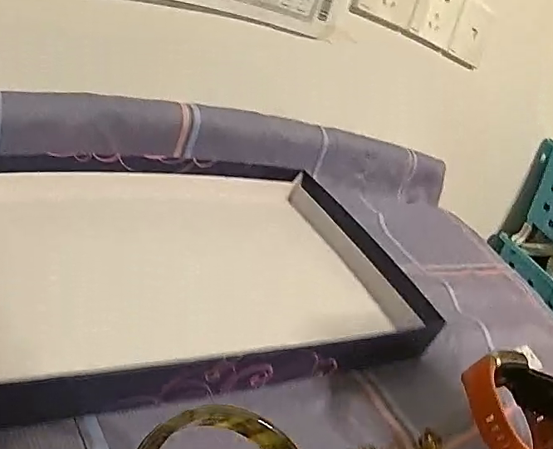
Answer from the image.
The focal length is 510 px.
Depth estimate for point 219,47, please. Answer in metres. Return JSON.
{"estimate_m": 0.453}
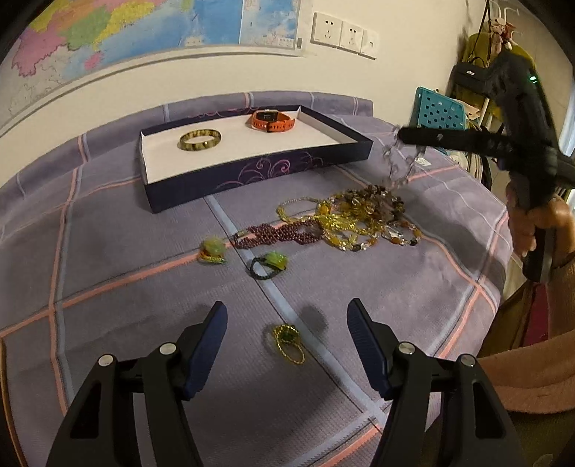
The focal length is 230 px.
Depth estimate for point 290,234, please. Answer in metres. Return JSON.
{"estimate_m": 0.183}
